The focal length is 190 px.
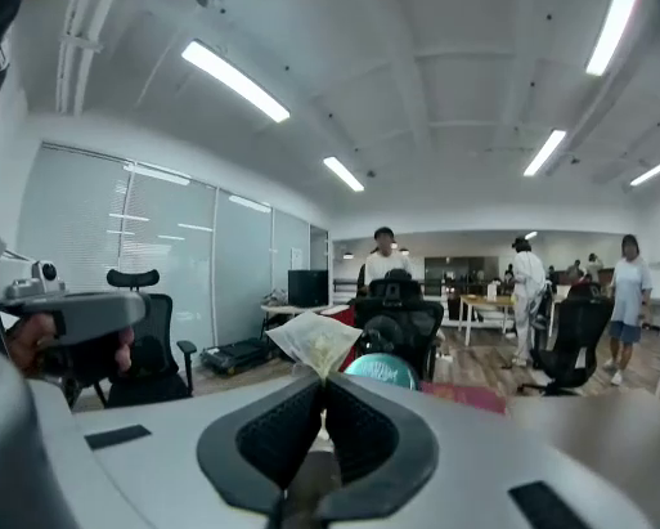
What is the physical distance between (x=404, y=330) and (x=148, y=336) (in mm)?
1698

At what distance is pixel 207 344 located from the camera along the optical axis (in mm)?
2207

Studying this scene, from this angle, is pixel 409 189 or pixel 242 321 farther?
pixel 409 189

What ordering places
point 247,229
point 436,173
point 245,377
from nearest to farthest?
point 245,377
point 247,229
point 436,173

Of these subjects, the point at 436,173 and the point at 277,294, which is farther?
the point at 436,173

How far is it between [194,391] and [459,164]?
617.6 cm

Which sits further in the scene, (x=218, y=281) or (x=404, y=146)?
(x=404, y=146)

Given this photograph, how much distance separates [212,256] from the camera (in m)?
2.375

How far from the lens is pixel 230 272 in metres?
2.617

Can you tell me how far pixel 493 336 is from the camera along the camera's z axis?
2977 millimetres

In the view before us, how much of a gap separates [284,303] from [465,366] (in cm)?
253.3

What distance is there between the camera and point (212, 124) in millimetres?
2267

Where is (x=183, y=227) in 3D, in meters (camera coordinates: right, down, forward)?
(-1.781, -0.482, 2.034)

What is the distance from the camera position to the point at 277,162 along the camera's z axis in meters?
3.444

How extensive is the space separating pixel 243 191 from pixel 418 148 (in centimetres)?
350.3

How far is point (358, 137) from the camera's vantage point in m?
3.383

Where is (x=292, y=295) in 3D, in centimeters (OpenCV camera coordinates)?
(-49.4, 40.5, 251.5)

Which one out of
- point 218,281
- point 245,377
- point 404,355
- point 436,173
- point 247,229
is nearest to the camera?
point 404,355

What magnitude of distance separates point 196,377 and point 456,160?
238.38 inches

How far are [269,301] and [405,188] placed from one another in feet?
13.830

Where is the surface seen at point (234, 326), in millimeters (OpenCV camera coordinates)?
(-1408, 898, 2607)

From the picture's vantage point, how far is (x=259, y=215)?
3111 millimetres

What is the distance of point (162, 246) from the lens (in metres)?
1.812
